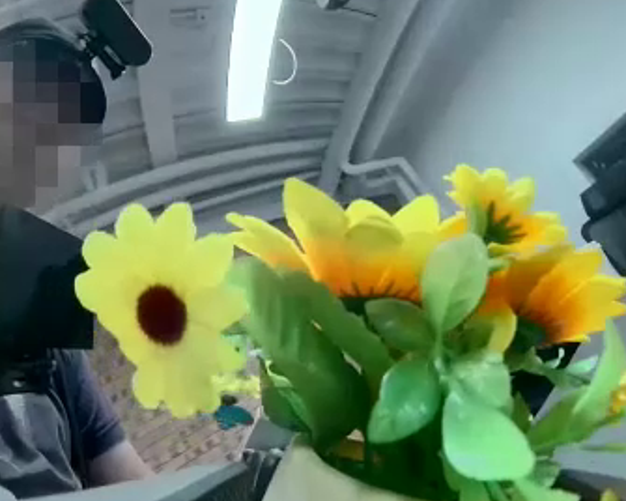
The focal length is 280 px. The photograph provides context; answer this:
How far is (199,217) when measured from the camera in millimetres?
2170

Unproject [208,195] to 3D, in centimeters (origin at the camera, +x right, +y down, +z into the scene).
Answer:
(-71.8, -38.8, 202.8)

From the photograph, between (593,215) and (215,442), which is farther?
(215,442)

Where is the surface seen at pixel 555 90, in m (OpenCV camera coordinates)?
(1.330, -1.074, 1.256)

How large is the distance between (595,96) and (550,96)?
27.7cm

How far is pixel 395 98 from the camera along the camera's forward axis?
5.981 ft

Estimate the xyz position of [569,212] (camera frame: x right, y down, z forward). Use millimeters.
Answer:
(1526, -340, 1318)

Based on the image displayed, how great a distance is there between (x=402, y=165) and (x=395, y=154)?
48.8 cm

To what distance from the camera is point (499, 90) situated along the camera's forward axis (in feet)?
5.219

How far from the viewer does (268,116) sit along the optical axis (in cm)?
223.6

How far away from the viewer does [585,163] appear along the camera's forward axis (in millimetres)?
1328

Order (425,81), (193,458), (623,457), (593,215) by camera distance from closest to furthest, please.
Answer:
(623,457)
(593,215)
(193,458)
(425,81)

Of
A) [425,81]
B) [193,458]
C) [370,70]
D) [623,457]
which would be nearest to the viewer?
[623,457]

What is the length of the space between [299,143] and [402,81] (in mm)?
788

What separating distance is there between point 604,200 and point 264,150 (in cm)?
200.7

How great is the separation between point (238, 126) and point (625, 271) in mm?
2601

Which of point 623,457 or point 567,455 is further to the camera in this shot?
point 567,455

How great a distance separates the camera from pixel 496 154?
1720 mm

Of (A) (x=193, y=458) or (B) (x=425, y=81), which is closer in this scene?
(A) (x=193, y=458)

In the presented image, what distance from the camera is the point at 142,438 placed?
1.270 metres

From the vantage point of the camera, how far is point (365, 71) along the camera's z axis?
162.4cm

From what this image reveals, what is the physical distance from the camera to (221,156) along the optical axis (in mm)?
1838

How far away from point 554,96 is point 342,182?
1.678 meters
